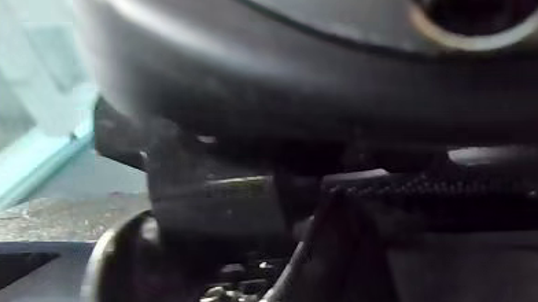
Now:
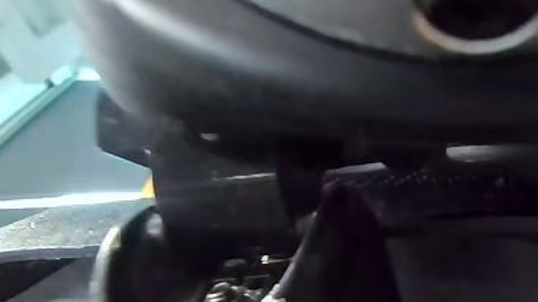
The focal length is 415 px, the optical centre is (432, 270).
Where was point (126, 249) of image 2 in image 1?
on the gripper
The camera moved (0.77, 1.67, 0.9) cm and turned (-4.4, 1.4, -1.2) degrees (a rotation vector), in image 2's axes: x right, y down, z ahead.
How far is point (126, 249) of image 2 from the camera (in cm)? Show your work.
In image 1: it moves with the camera, so can't triangulate
Depth by eye ~ 5.5 cm
